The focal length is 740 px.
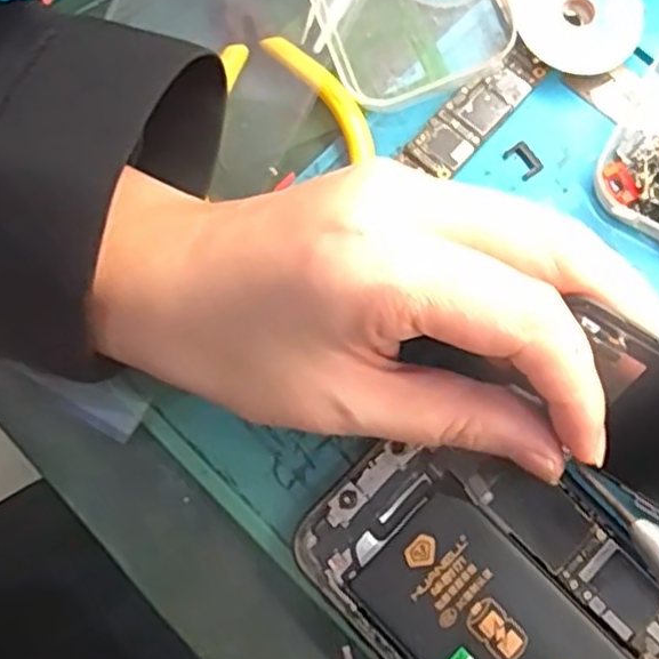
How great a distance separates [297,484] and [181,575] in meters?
0.043

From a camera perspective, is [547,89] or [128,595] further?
[128,595]

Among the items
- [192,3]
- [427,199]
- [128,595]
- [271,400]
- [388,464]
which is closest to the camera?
[427,199]

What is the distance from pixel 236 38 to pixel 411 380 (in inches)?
5.75

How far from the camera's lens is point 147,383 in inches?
9.79

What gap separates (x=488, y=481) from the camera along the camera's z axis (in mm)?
223

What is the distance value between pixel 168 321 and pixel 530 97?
0.143 metres

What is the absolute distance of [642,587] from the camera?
0.213m

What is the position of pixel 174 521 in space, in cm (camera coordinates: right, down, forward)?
(-4.5, 5.8, 24.6)

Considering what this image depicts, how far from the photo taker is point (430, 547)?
224 mm

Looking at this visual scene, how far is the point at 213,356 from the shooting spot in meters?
0.195

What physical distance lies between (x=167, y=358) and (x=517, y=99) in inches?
5.65

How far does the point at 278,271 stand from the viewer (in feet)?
0.557

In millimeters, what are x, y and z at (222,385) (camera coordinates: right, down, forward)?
(-26, 14, 200)

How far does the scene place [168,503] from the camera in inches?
9.73

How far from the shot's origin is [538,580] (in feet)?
0.716

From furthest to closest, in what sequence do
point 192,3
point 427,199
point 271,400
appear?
point 192,3
point 271,400
point 427,199

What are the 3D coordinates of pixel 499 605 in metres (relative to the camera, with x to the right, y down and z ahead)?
(0.051, 0.081, 0.219)

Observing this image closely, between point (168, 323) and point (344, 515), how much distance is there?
0.265 ft

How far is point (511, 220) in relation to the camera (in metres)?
0.170

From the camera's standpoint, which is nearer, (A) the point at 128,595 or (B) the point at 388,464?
(B) the point at 388,464

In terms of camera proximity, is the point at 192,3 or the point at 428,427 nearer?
the point at 428,427

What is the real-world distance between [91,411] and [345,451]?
0.254 ft
